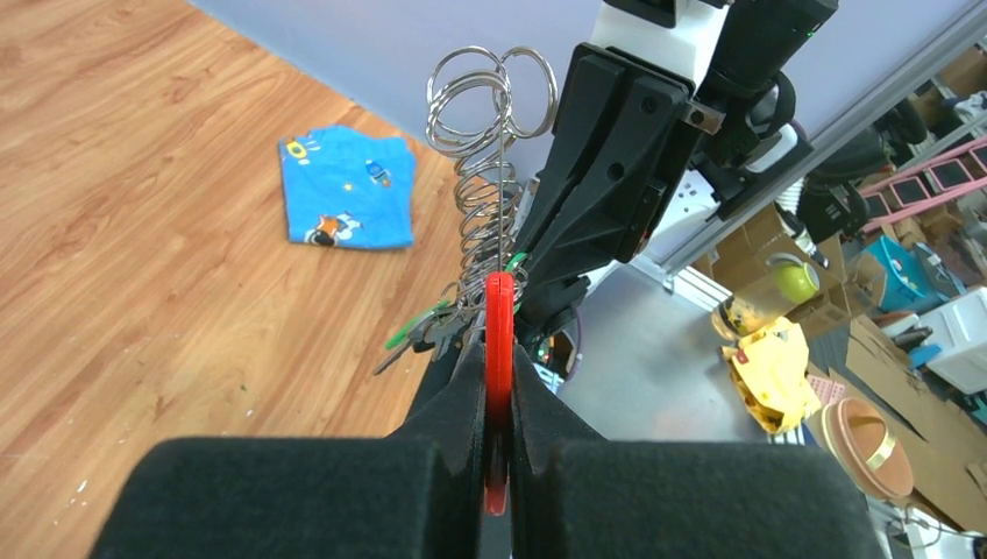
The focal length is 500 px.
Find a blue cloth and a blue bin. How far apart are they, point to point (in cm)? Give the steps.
Blue cloth: pixel (347, 171), depth ≈ 65.8 cm
Blue bin: pixel (909, 294), depth ≈ 274.4 cm
Difference across the image ≈ 246.6 cm
Depth difference = 274.4 - 65.8 = 208.6 cm
Distance = √(difference across the image² + depth difference²) = √(246.6² + 208.6²) = 323.0 cm
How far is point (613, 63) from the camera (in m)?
0.233
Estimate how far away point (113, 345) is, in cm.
44.1
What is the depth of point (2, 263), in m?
0.436
